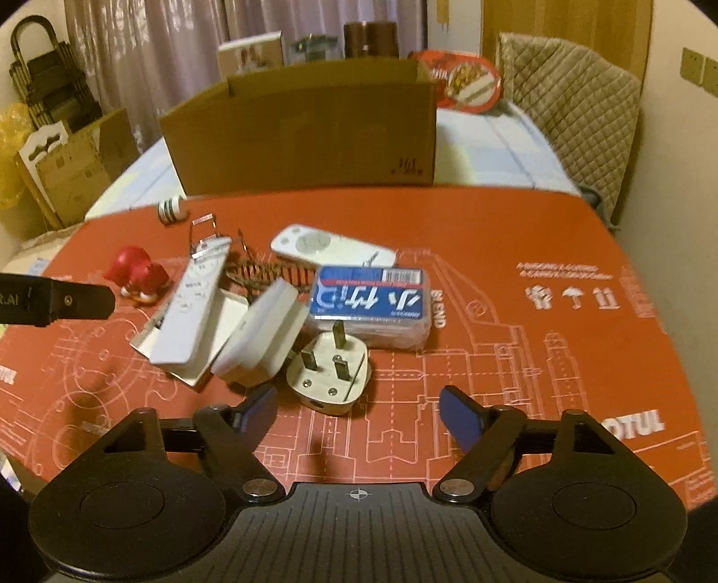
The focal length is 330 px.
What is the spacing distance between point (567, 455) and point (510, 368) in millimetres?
163

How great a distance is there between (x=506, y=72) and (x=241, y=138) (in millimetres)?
587

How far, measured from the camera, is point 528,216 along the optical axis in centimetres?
32.8

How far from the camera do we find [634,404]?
0.585ft

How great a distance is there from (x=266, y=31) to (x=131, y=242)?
1.351 meters

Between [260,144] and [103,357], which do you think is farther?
[260,144]

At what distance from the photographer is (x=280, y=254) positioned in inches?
11.56

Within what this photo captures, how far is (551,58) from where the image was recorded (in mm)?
490

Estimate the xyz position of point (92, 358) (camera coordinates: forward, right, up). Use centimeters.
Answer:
(23.9, -25.0, -4.5)

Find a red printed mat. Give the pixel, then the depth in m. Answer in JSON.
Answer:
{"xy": [516, 359], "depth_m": 0.217}

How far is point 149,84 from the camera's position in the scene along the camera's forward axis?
1187mm

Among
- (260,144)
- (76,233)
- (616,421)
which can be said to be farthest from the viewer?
(76,233)

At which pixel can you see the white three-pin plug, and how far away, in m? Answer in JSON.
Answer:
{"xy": [330, 372], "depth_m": 0.201}

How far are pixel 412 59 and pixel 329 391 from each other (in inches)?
19.39

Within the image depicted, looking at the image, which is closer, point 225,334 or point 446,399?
point 446,399

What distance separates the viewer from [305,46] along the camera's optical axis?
1.633 feet

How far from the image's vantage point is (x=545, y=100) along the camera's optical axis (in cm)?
55.8

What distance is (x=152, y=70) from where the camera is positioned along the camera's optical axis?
1.128 m

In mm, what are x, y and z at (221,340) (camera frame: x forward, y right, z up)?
(245, -107, -23)
